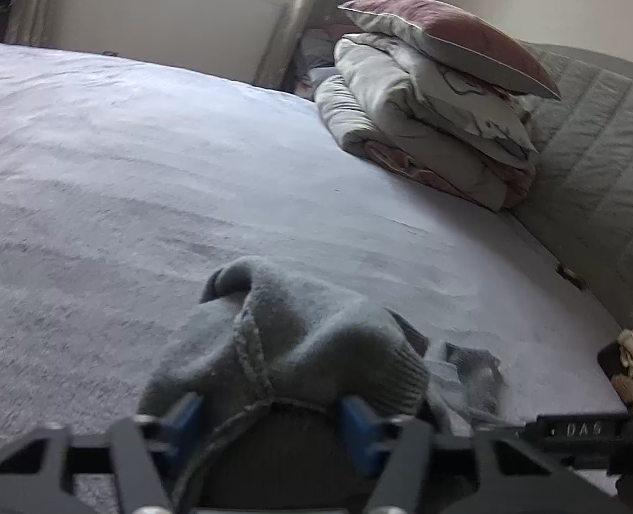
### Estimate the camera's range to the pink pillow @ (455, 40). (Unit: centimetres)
Around 72.0 cm

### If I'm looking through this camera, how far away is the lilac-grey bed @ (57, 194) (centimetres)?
Around 33.2 cm

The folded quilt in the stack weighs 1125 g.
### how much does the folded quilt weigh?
The folded quilt weighs 1125 g.

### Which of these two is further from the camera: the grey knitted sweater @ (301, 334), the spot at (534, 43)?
The spot at (534, 43)

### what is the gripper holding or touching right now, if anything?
grey knit garment, apparently

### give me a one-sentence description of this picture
A gripper's view of a bed with a crumpled grey knit garment up close and folded bedding topped by a pillow at the back right.

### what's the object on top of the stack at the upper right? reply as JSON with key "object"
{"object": "pillow"}

